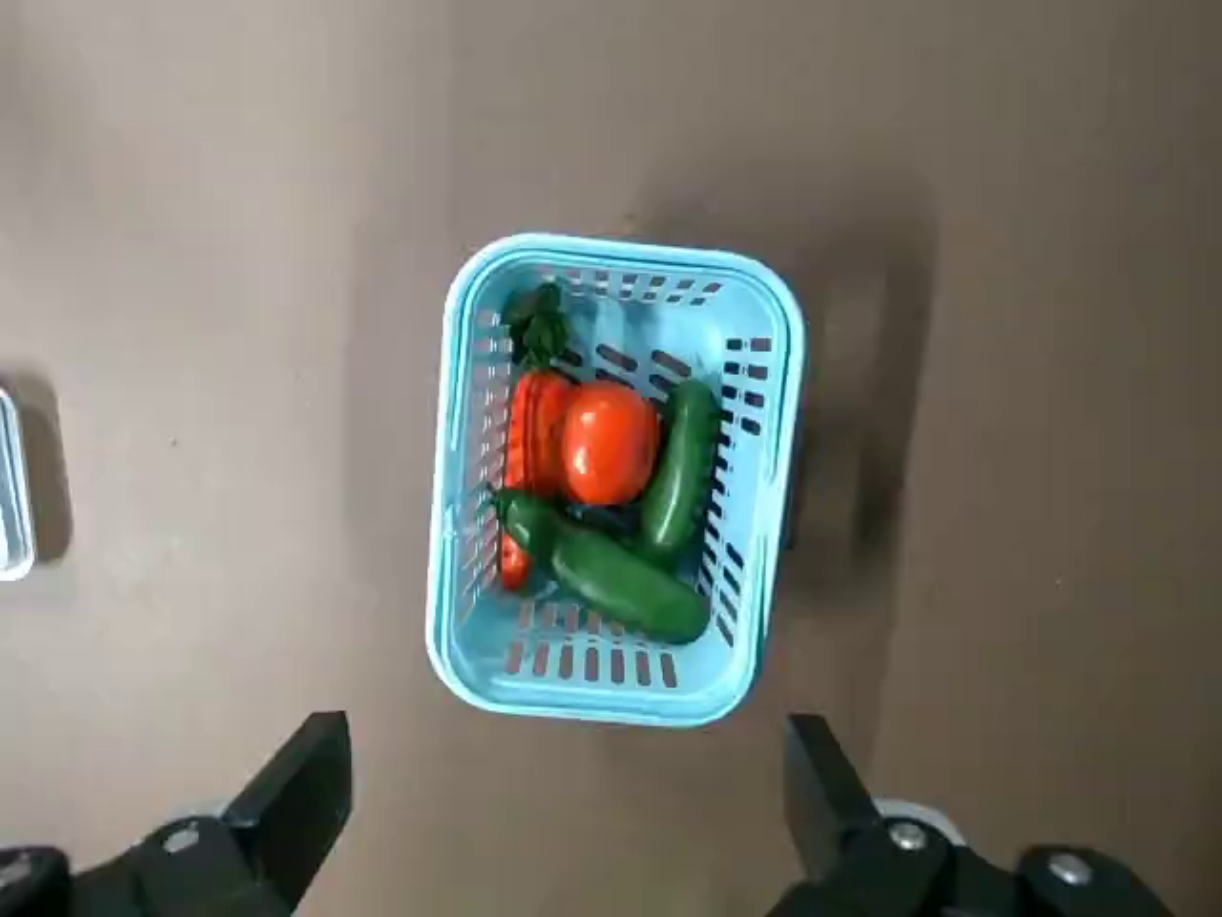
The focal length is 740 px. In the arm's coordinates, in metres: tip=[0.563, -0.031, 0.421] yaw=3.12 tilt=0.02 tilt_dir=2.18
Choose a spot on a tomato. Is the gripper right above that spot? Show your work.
Tomato: at (608, 444)
Spot straight below the gripper: (595, 474)
Offset right in the picture ≈ 0.008 m
Offset up in the picture ≈ 0.020 m
Picture right, in the arm's axes = (cos(yaw), sin(yaw)) = (cos(3.12), sin(3.12)) = (-1.000, 0.022)
Picture up, in the arm's axes = (-sin(yaw), cos(yaw)) = (-0.022, -1.000)
Move = offset right × picture right + offset up × picture up = 0.008 × (-1.000, 0.022) + 0.020 × (-0.022, -1.000) = (-0.008, -0.020) m
Target = tip + move = (0.563, -0.031) + (-0.008, -0.020) = (0.555, -0.051) m
Distance to move = √((-0.008)² + (-0.020)²) = 0.022 m
Lined up (within 0.02 m)? 0.022 ≥ 0.02, so no
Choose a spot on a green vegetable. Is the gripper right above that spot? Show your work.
Green vegetable: at (587, 562)
Spot straight below the gripper: (595, 474)
Offset right in the picture ≈ -0.007 m
Offset up in the picture ≈ -0.061 m
Picture right, in the arm's axes = (cos(yaw), sin(yaw)) = (cos(3.12), sin(3.12)) = (-1.000, 0.022)
Picture up, in the arm's axes = (-sin(yaw), cos(yaw)) = (-0.022, -1.000)
Move = offset right × picture right + offset up × picture up = -0.007 × (-1.000, 0.022) + (-0.061) × (-0.022, -1.000) = (0.008, 0.061) m
Target = tip + move = (0.563, -0.031) + (0.008, 0.061) = (0.571, 0.030) m
Distance to move = √(0.008² + 0.061²) = 0.062 m
Lined up (within 0.02 m)? 0.062 ≥ 0.02, so no
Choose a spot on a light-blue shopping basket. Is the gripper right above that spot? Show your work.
Light-blue shopping basket: at (659, 316)
Spot straight below the gripper: (595, 474)
Offset right in the picture ≈ 0.048 m
Offset up in the picture ≈ 0.108 m
Picture right, in the arm's axes = (cos(yaw), sin(yaw)) = (cos(3.12), sin(3.12)) = (-1.000, 0.022)
Picture up, in the arm's axes = (-sin(yaw), cos(yaw)) = (-0.022, -1.000)
Move = offset right × picture right + offset up × picture up = 0.048 × (-1.000, 0.022) + 0.108 × (-0.022, -1.000) = (-0.050, -0.107) m
Target = tip + move = (0.563, -0.031) + (-0.050, -0.107) = (0.513, -0.138) m
Distance to move = √((-0.050)² + (-0.107)²) = 0.118 m
Lined up (within 0.02 m)? 0.118 ≥ 0.02, so no
